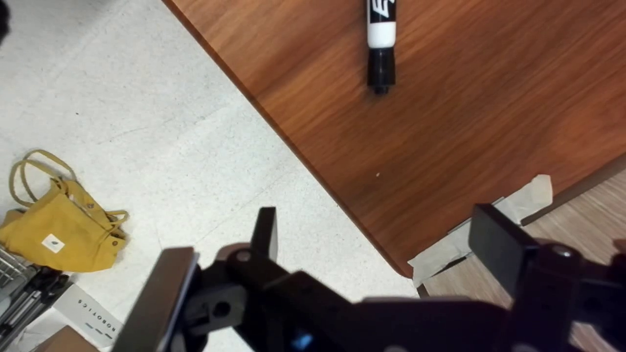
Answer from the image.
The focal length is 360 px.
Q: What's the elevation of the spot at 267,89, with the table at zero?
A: Approximately 0.0 centimetres
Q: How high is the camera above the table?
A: Approximately 24.1 centimetres
